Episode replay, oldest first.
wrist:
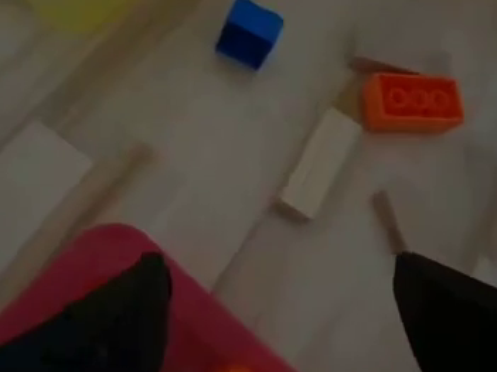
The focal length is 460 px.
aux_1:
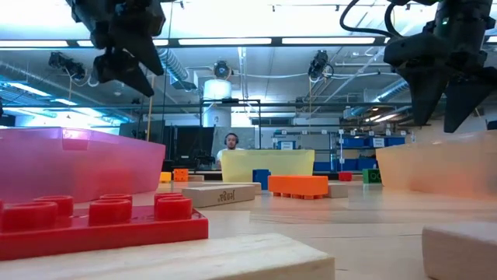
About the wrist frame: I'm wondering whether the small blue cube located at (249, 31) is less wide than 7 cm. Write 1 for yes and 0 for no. 1
